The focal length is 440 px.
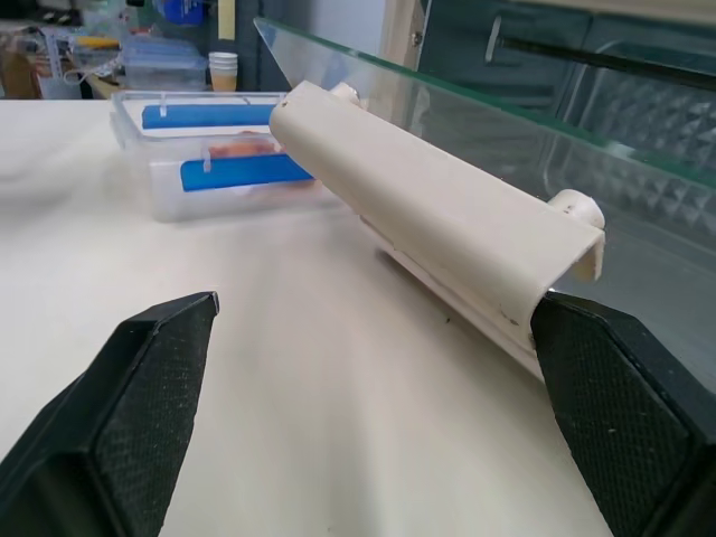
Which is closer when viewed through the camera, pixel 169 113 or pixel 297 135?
pixel 297 135

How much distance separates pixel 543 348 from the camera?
91 mm

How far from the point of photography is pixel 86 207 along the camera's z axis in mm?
352

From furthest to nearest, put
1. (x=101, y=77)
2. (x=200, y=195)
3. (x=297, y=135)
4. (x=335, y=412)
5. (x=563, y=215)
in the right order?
(x=101, y=77) → (x=200, y=195) → (x=335, y=412) → (x=297, y=135) → (x=563, y=215)

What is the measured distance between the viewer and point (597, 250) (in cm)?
9.5

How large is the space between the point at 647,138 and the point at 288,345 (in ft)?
1.049

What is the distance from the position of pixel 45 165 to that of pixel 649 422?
0.487 meters

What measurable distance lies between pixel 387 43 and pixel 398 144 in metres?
0.165

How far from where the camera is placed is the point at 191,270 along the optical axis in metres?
0.298

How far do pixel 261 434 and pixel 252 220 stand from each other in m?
0.212

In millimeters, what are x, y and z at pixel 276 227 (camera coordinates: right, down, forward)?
(-61, -32, 363)

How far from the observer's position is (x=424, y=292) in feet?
0.975

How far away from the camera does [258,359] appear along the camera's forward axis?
9.15 inches

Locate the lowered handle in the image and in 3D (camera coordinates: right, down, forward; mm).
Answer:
[437, 214], at (21, -13, 110)

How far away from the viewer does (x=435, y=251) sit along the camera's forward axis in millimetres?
112

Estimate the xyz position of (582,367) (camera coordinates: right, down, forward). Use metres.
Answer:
(0.041, 0.018, 0.077)

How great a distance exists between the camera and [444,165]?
0.118 metres

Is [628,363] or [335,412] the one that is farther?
[335,412]
